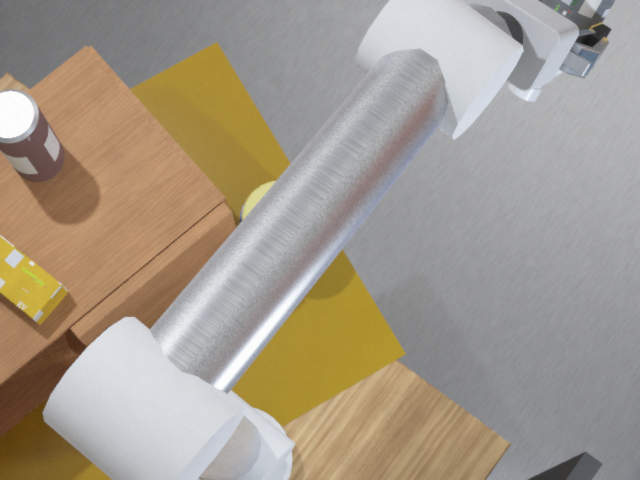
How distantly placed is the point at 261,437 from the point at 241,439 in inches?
6.93

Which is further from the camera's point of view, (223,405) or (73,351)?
(73,351)

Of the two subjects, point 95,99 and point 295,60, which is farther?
point 295,60

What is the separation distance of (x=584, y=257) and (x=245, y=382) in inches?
45.98

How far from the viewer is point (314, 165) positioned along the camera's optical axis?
90.2cm

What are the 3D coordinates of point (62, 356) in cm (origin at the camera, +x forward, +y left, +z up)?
(146.0, 28.2, -12.8)

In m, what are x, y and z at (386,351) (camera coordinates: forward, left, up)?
(1.489, -0.074, -0.125)

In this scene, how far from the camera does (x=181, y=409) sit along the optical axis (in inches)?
31.45

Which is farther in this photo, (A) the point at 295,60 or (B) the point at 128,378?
(A) the point at 295,60

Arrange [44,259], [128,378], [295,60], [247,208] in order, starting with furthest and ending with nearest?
[295,60]
[247,208]
[44,259]
[128,378]

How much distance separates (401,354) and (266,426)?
24.9cm

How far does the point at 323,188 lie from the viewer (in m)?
0.892

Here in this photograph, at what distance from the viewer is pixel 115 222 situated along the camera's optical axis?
134.4cm

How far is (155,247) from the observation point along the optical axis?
52.64 inches

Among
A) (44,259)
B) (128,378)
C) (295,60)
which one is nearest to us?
(128,378)

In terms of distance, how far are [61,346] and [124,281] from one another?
0.518 ft

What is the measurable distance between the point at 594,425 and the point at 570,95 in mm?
634

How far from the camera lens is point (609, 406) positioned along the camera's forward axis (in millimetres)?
2421

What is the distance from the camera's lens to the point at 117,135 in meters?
1.366

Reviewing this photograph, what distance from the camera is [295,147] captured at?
2.545 meters

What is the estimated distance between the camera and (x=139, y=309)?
54.84 inches

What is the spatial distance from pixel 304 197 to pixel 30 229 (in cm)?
53.6

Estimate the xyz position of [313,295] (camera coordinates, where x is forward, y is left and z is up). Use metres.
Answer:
(1.505, 0.007, -0.063)
